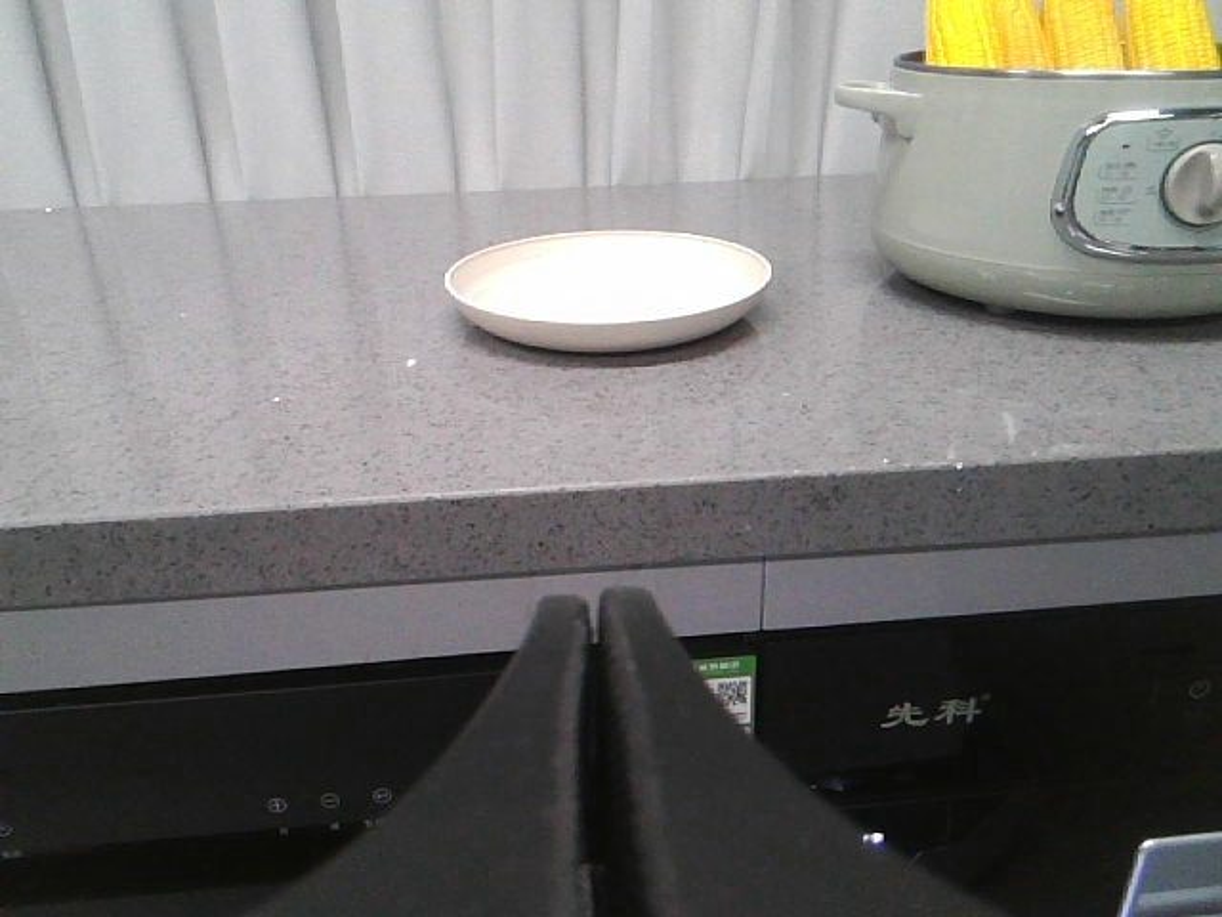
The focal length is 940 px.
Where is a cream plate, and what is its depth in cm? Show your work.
Pixel: (604, 291)
Opposite edges: (449, 291), (762, 291)
Span in the image = 762 − 449 = 313 px
Real span ≈ 18.7 cm
Distance = focal length × real span ÷ span in the image = 940 × 18.7 ÷ 313 = 56.2 cm
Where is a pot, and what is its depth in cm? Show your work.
Pixel: (1041, 190)
Opposite edges: (1021, 307), (1036, 71)
Span in the image = √((1036 − 1021)² + (307 − 71)²) = 236 px
Real span ≈ 12.3 cm
Distance = focal length × real span ÷ span in the image = 940 × 12.3 ÷ 236 = 49.0 cm
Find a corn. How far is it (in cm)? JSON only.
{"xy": [1169, 29], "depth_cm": 58.6}
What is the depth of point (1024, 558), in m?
0.426
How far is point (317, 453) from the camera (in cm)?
42.4
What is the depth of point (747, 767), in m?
0.078
